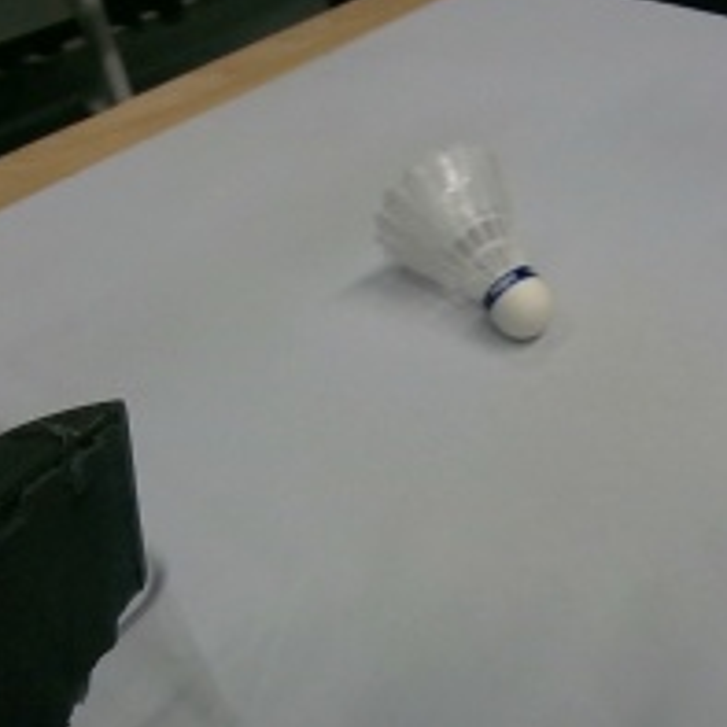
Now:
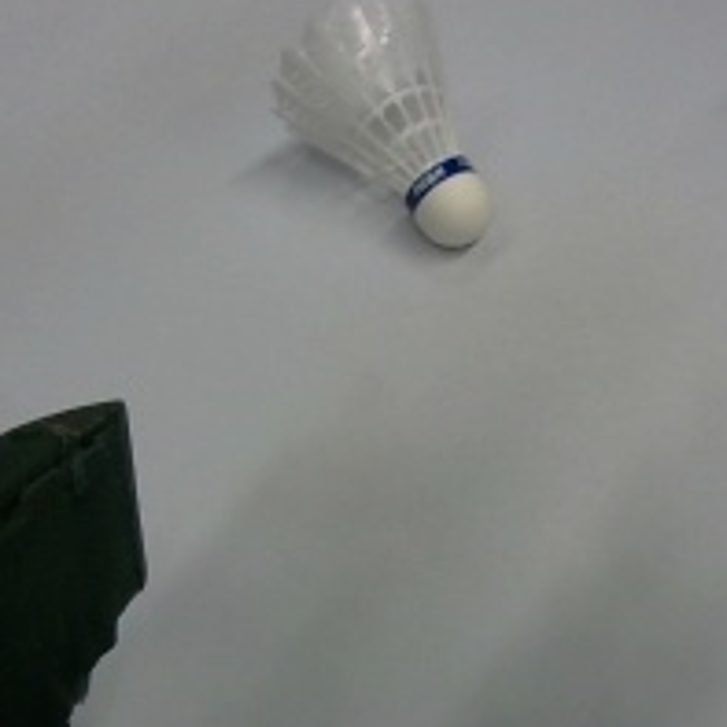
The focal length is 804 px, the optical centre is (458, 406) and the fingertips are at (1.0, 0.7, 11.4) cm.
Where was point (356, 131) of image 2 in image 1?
[443, 249]
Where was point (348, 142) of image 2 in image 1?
[436, 258]
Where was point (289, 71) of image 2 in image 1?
[391, 205]
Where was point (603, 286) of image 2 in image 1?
[649, 365]
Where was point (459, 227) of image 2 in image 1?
[527, 322]
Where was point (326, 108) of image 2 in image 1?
[419, 232]
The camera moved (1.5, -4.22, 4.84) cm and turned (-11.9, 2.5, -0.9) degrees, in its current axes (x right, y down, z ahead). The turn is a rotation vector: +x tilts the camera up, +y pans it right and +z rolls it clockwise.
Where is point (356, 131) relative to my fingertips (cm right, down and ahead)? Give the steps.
Match in image 1: (443, 249)
Lens distortion: small
Corrected for the turn = (443, 249) rotated by (11.9, -2.5, 0.9) degrees = (410, 65)
Shift in y = 65 - 131 = -66 px
Pixels from centre = 65 - 406 = -341 px
Depth = (focal length × move down - pixels from centre × move ahead) / shift = (804 × (-4.22) - (-341) × 4.84) / (-66) = (-3392.88 - (-1650.44)) / (-66) = -1742.44 / (-66) = 26.4 cm
Right of the camera = (x - centre x) × depth / focal length = (356 - 458) × 26.4 / 804 = -3.3 cm
Down from the camera = (y - centre y) × depth / focal length = (131 - 406) × 26.4 / 804 = -9.0 cm
Offset = (right, down, depth) - fingertips = (-3.3, -9.0, 26.4) - (1.0, 0.7, 11.4) = (-4.3, -9.7, 15.0) cm
Is that point where the fingertips would close? no
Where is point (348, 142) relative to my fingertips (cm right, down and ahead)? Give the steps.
Match in image 1: (436, 258)
Lens distortion: small
Corrected for the turn = (436, 258) rotated by (11.9, -2.5, 0.9) degrees = (402, 75)
Shift in y = 75 - 142 = -67 px
Pixels from centre = 75 - 406 = -331 px
Depth = (focal length × move down - pixels from centre × move ahead) / shift = (804 × (-4.22) - (-331) × 4.84) / (-67) = (-3392.88 - (-1602.04)) / (-67) = -1790.84 / (-67) = 26.7 cm
Right of the camera = (x - centre x) × depth / focal length = (348 - 458) × 26.7 / 804 = -3.7 cm
Down from the camera = (y - centre y) × depth / focal length = (142 - 406) × 26.7 / 804 = -8.8 cm
Offset = (right, down, depth) - fingertips = (-3.7, -8.8, 26.7) - (1.0, 0.7, 11.4) = (-4.7, -9.5, 15.3) cm
Is that point where the fingertips would close? no
